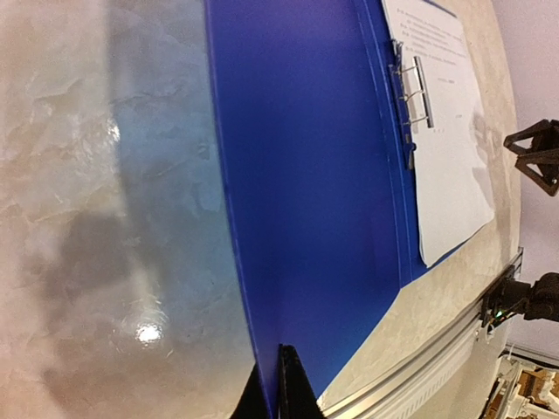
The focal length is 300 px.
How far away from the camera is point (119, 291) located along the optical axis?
13.8cm

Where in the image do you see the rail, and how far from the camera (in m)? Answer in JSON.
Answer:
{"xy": [419, 367], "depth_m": 0.309}

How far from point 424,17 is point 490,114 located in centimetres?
22.8

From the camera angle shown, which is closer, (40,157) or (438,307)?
(40,157)

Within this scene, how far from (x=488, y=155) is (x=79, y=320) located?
53.4 cm

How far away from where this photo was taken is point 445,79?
11.92 inches

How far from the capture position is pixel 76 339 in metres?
0.12

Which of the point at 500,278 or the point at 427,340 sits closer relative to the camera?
the point at 427,340

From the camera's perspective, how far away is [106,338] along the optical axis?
0.13m

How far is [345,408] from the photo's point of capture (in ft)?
0.79

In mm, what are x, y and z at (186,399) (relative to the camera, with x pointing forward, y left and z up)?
(158, 59, -126)

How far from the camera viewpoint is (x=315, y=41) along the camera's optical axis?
0.19m

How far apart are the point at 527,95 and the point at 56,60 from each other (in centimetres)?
82.2

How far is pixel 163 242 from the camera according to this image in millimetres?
151

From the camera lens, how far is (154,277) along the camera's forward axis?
0.487 ft

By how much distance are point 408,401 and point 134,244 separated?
15.02 inches

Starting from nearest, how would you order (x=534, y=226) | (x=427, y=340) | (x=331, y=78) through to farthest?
(x=331, y=78) → (x=427, y=340) → (x=534, y=226)

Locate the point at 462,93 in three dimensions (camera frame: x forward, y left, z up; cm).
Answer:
(33.1, -25.1, 15.0)
